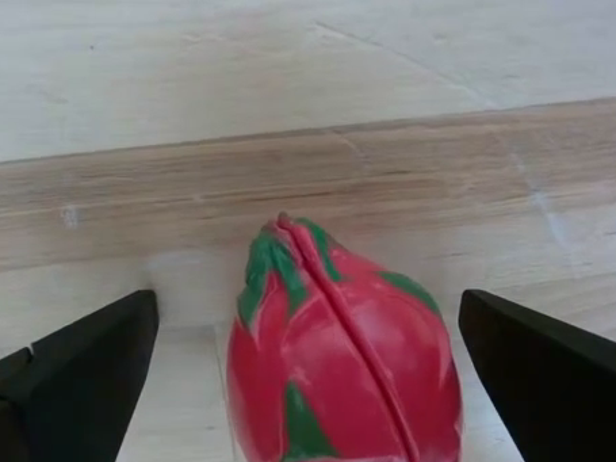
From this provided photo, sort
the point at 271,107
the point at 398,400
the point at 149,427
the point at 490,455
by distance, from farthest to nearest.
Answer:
the point at 490,455
the point at 149,427
the point at 271,107
the point at 398,400

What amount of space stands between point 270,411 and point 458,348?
70 millimetres

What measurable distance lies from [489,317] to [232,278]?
0.06 meters

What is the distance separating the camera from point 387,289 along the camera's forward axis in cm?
8.1

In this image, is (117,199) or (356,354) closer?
(356,354)

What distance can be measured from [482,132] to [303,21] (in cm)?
4.8

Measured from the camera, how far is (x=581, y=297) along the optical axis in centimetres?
12.6

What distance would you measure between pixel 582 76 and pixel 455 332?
0.07 metres

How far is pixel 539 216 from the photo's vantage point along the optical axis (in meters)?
0.12

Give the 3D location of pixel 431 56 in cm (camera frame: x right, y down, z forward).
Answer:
(2.6, -3.8, 9.8)

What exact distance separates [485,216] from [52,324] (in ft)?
0.36

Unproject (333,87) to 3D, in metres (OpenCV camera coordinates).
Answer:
(0.005, -0.031, 0.096)

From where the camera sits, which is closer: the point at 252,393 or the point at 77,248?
the point at 252,393

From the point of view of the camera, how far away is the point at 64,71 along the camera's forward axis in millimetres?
86

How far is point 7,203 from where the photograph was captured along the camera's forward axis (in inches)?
3.62

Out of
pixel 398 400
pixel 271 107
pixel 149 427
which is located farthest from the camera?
pixel 149 427

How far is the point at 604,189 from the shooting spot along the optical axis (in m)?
0.12

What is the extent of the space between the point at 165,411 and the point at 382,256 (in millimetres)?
72

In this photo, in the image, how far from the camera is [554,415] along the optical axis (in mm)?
80

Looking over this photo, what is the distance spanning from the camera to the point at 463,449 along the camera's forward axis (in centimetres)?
13.9

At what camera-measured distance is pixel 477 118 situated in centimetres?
10.4

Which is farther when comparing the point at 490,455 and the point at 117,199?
the point at 490,455

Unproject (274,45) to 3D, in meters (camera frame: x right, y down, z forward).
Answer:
(-0.007, -0.039, 0.092)
